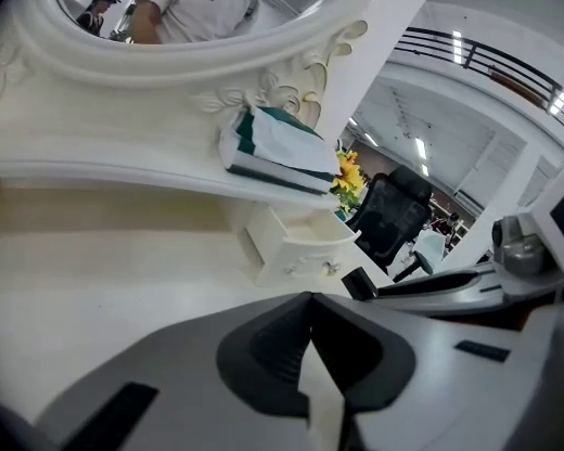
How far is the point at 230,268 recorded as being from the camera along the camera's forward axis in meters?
0.190

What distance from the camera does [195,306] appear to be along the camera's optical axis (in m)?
0.139

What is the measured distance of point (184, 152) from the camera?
16.8 cm

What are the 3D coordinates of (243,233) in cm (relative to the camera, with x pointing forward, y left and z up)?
(24.1, 5.6, -1.2)

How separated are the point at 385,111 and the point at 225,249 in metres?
4.368

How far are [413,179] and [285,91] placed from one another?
1.188 m

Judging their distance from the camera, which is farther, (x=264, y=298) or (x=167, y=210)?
(x=167, y=210)

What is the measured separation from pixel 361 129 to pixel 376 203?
13.207 feet

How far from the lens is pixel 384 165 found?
13.442 ft

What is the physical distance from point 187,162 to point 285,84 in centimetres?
18.8

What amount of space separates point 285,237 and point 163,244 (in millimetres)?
140

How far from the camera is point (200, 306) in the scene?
0.141 meters

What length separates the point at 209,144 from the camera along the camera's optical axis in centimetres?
22.1

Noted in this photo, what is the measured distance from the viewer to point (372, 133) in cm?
380.9

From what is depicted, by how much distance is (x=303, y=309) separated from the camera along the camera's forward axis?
95 mm

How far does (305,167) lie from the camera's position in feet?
0.635

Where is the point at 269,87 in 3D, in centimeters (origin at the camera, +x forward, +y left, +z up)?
(19.9, 2.5, 20.4)

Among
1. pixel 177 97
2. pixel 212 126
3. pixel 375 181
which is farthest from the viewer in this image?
pixel 375 181

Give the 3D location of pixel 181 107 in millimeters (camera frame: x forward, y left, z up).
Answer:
(171, 135, 148)

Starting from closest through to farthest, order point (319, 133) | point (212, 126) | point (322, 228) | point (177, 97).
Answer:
point (177, 97)
point (212, 126)
point (322, 228)
point (319, 133)

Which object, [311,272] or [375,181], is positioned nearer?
[311,272]

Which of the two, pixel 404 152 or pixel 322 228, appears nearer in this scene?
pixel 322 228

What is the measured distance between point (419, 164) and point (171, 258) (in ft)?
17.901
